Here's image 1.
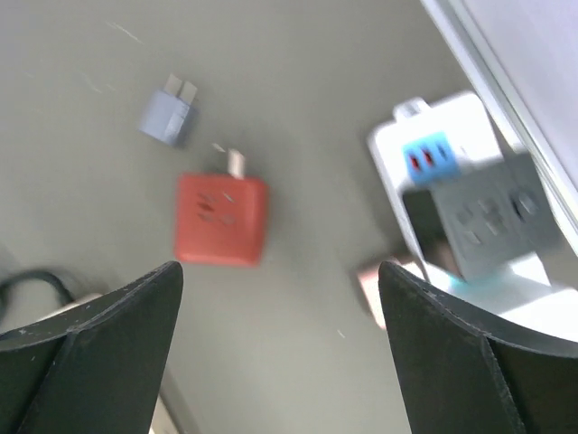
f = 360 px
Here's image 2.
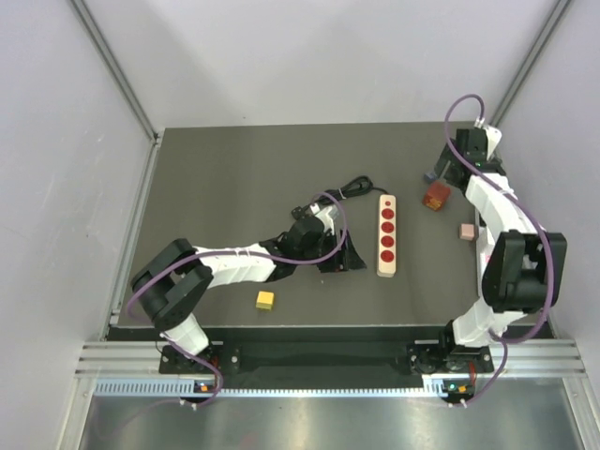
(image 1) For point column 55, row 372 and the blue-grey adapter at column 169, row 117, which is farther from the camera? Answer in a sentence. The blue-grey adapter at column 169, row 117 is the farther one.
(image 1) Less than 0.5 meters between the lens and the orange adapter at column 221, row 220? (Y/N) Y.
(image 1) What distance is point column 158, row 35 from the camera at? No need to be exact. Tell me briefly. 0.28 meters, roughly.
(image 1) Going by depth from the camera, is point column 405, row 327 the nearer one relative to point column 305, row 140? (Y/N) Y.
